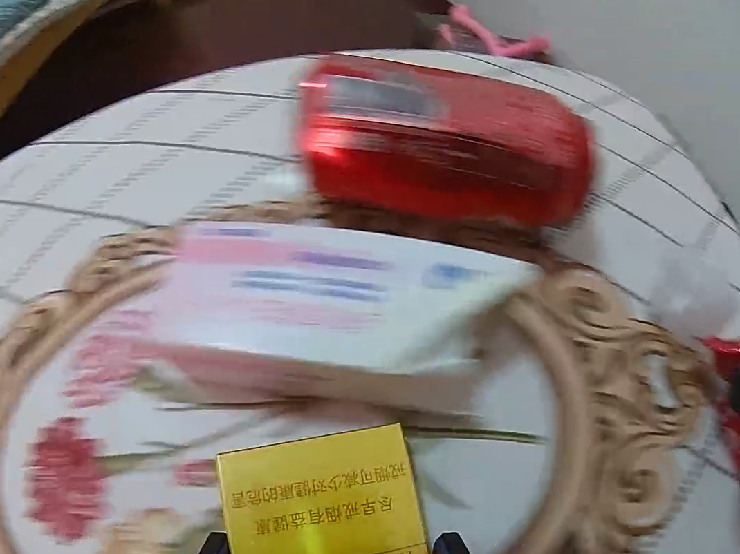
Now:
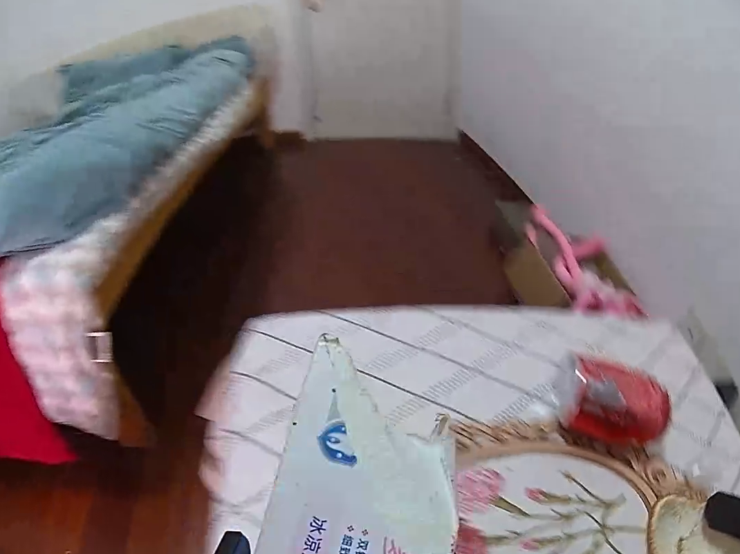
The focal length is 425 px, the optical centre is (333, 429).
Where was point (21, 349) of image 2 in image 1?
out of view
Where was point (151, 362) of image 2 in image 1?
hidden
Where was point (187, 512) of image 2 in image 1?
hidden
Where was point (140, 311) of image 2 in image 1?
hidden
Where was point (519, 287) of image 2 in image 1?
hidden
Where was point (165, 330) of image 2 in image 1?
hidden
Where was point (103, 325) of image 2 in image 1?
out of view
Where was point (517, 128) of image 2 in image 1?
out of view
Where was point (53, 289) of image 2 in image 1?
out of view
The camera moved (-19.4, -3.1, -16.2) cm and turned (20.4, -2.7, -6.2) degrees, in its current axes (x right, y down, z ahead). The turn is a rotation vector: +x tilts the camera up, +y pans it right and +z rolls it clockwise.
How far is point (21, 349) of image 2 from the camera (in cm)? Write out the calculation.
Match in image 1: out of view, so can't triangulate
Depth by eye ≈ 56.6 cm
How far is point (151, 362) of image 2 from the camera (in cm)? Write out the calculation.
Match in image 1: hidden, so can't triangulate
Depth by eye ≈ 104.4 cm
